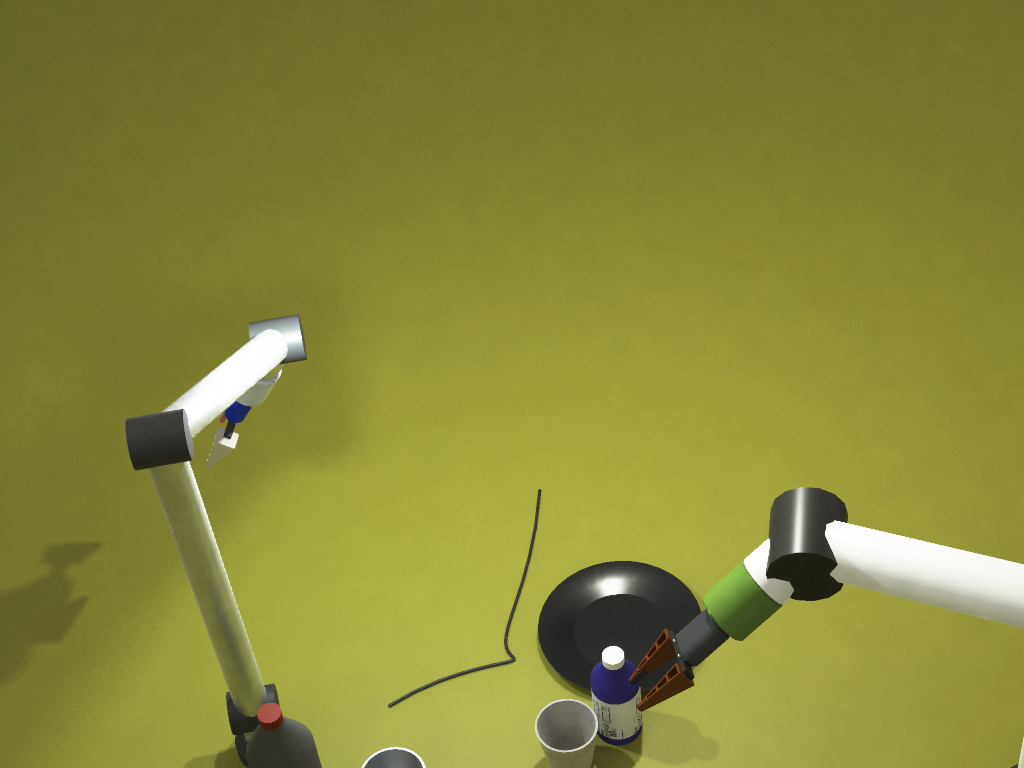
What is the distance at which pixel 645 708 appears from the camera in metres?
2.342

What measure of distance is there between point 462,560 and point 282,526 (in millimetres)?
297

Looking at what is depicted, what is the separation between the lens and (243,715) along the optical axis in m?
2.641

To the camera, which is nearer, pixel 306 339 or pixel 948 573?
pixel 948 573

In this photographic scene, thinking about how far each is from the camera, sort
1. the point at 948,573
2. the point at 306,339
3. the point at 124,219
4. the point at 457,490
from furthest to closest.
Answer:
the point at 124,219 → the point at 306,339 → the point at 457,490 → the point at 948,573

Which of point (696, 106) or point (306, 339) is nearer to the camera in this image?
point (306, 339)

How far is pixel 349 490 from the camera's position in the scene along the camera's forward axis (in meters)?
3.067

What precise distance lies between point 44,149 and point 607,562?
4.993ft

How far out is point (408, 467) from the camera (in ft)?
10.137

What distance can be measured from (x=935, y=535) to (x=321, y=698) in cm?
94.1

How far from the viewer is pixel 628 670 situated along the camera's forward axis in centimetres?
261.6

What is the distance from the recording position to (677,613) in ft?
9.291

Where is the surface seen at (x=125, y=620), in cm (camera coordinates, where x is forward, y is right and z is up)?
(292.5, -58.2, -35.6)

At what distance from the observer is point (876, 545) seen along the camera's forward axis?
223.3 cm

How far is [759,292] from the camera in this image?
10.817 feet

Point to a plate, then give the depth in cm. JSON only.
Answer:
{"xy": [612, 617], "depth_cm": 284.5}

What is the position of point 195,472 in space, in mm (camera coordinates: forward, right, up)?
(3122, -509, -142)

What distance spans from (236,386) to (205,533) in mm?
180
